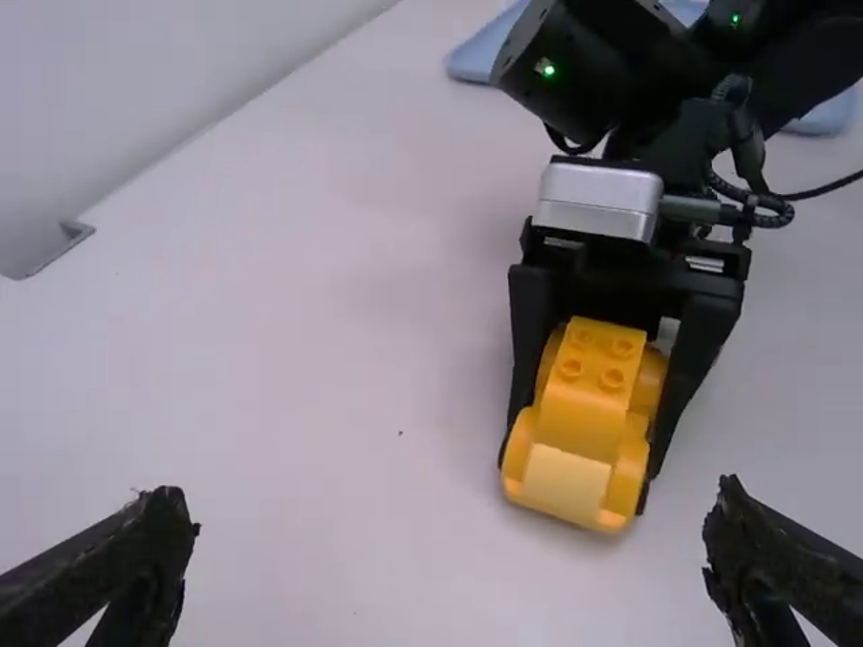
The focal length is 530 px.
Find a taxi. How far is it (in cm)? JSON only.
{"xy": [589, 419], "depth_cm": 20.3}
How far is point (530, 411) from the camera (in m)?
0.226
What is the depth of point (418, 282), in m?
0.341
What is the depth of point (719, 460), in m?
0.245
